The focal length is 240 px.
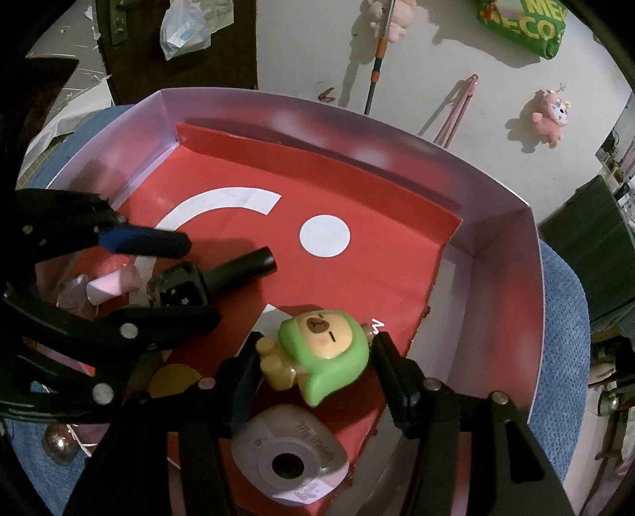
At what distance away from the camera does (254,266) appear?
0.426ft

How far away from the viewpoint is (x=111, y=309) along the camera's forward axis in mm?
121

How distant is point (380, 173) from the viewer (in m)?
0.142

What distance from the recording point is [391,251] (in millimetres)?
150

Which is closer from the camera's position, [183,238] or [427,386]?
[427,386]

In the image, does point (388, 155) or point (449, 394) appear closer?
point (449, 394)

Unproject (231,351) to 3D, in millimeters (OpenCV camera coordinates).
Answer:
(-47, 42, 123)

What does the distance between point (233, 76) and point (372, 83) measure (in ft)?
2.313

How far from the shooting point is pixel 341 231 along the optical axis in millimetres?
155

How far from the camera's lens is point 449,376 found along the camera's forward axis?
0.121 metres

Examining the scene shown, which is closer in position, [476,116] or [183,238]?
[183,238]

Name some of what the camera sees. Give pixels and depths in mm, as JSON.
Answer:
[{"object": "white round-holed case", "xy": [290, 457], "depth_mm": 80}, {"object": "box walls", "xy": [504, 278], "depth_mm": 108}]

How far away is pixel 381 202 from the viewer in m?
0.153

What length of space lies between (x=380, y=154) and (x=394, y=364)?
0.117 m

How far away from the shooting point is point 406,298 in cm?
13.8

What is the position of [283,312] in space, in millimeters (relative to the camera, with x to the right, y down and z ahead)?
(-19, 21, 134)

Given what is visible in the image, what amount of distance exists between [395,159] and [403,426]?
0.137 m

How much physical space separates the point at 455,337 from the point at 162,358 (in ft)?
0.582
